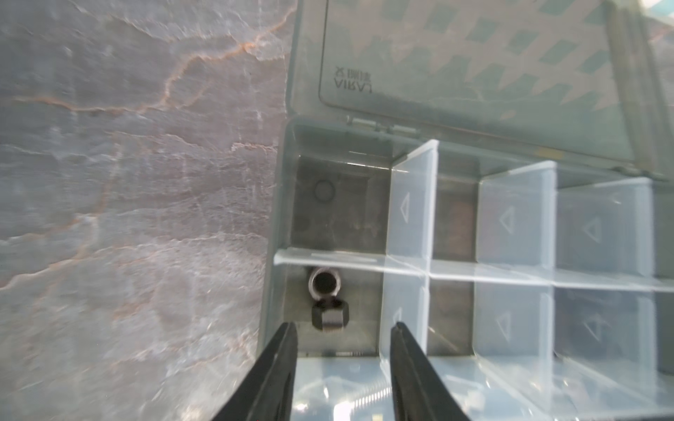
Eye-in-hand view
- Is the black nut near 330,316 within 0.08 m of the gripper fingertips along a straight line? (yes/no)
- Yes.
- is the silver nut near 325,284 farther than 0.14 m from the gripper fingertips, measured straight-line? (yes/no)
- No.
